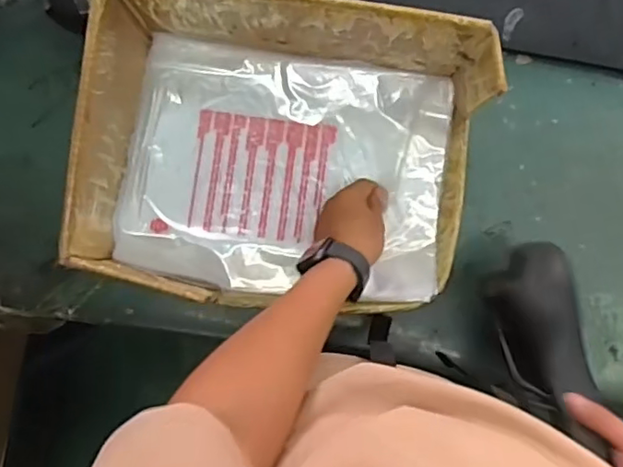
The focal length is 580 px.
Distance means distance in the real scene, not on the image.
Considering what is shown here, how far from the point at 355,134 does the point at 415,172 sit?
91 millimetres

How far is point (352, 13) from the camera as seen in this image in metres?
0.574

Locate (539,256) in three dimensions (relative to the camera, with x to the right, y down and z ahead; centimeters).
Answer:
(25.8, 2.5, 65.8)

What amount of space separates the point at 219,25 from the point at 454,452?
1.671 feet

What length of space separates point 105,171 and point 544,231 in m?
0.562

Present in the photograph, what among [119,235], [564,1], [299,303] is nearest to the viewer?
[299,303]

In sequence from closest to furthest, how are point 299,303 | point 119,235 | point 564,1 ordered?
point 299,303
point 119,235
point 564,1

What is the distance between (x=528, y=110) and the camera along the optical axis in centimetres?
77.7

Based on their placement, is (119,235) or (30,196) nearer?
(119,235)

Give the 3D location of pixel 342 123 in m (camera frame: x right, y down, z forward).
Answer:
(0.040, -0.142, 0.740)

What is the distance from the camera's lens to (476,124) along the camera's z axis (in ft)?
2.569

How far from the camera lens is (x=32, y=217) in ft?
2.528

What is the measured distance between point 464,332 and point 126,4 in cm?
57.9

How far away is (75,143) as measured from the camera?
551 millimetres

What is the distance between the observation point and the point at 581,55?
77.2cm

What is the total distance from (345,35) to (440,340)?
1.337 feet

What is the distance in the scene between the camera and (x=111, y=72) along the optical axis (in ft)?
1.982

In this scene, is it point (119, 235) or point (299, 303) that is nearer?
point (299, 303)

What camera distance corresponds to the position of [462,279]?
0.787m

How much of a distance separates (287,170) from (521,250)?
298mm

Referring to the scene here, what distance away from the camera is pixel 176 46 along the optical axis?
708mm

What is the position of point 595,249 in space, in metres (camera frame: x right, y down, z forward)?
(0.383, 0.020, 0.779)

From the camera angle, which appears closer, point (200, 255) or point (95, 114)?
point (95, 114)
